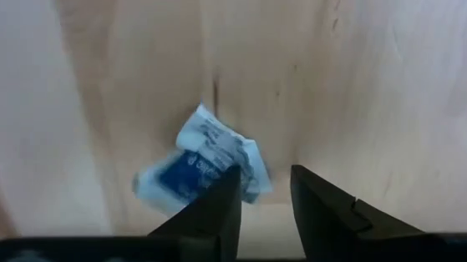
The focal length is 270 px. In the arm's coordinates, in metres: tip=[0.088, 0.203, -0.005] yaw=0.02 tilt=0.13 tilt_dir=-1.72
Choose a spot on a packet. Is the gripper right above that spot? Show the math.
Packet: at (201, 163)
Spot straight below the gripper: (272, 175)
Error right in the picture ≈ -0.028 m
Error up in the picture ≈ 0.008 m
Picture right, in the arm's axes = (cos(yaw), sin(yaw)) = (cos(0.02), sin(0.02)) = (1.000, 0.020)
Picture up, in the arm's axes = (-sin(yaw), cos(yaw)) = (-0.020, 1.000)
Move = error right × picture right + error up × picture up = -0.028 × (1.000, 0.020) + 0.008 × (-0.020, 1.000) = (-0.028, 0.007) m
Goal = tip + move = (0.088, 0.203) + (-0.028, 0.007) = (0.060, 0.210) m
Distance to move = √((-0.028)² + 0.007²) = 0.029 m
Lined up (within 0.02 m)? 0.029 ≥ 0.02, so no
